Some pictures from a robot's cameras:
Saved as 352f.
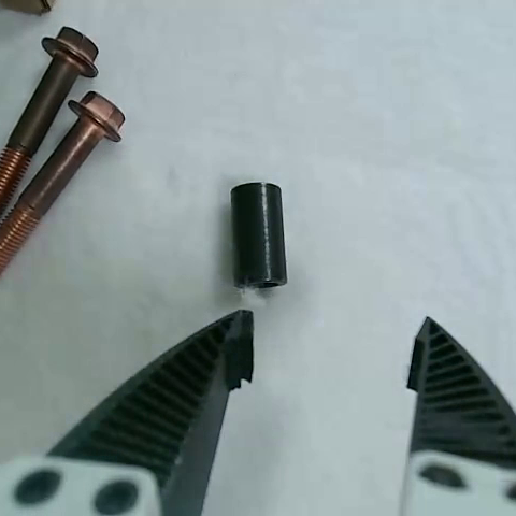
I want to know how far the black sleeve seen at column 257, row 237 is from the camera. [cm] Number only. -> 15.9
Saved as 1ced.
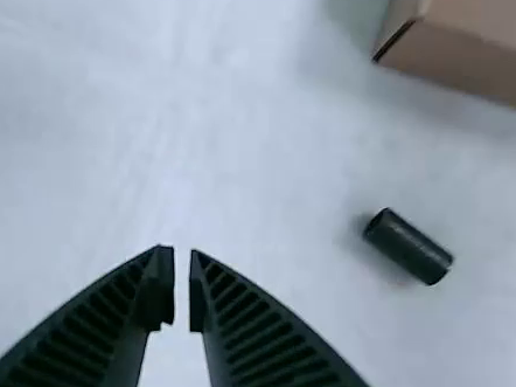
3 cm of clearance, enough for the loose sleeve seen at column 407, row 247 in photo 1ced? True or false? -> true
